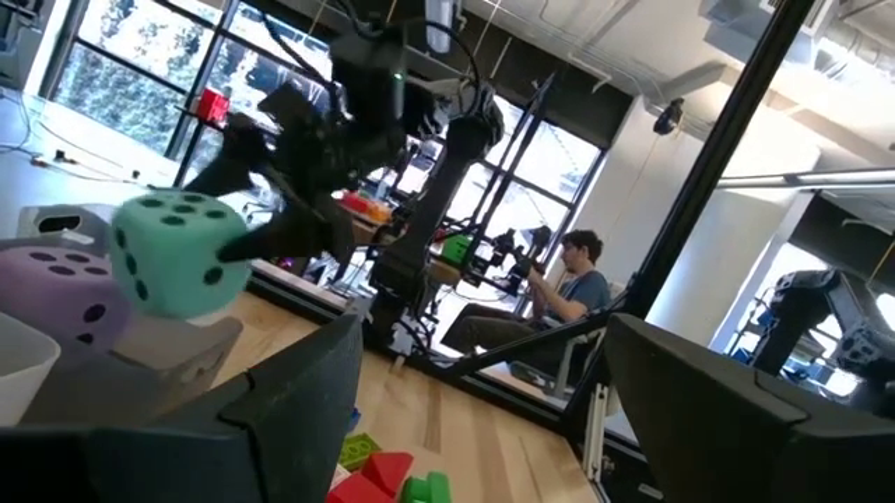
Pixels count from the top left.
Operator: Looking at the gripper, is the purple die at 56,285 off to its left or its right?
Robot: left
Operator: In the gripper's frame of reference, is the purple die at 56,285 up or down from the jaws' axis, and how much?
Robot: down: 8.5 cm
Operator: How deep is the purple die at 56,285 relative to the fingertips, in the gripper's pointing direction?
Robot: about 22.2 cm
